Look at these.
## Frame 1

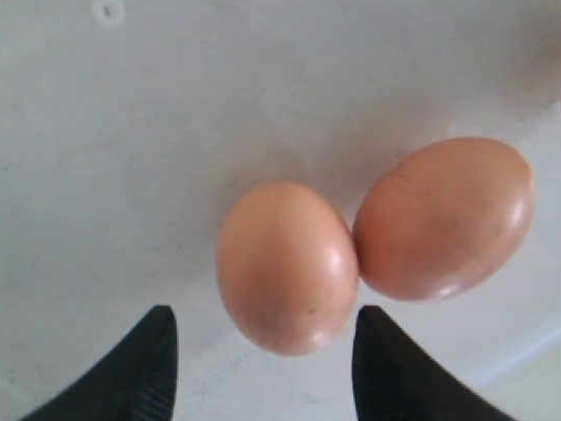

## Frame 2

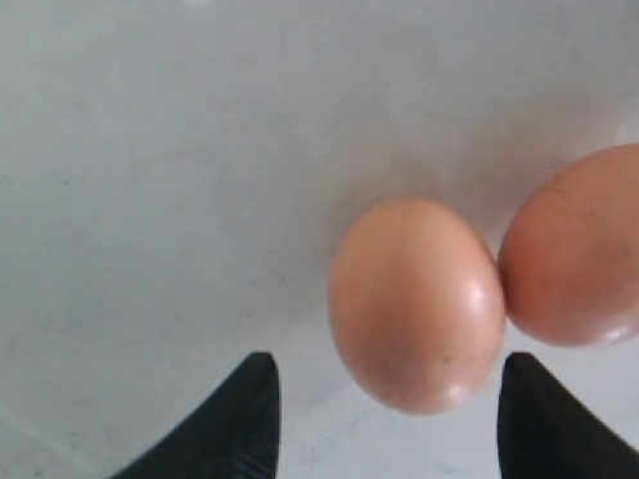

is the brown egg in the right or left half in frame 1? right
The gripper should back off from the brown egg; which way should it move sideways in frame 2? left
